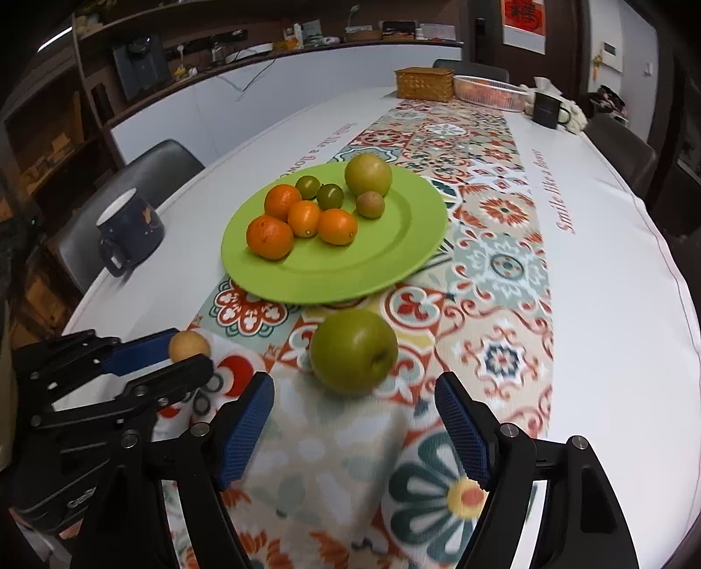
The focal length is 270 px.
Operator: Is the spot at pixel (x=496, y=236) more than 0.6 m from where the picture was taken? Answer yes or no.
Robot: No
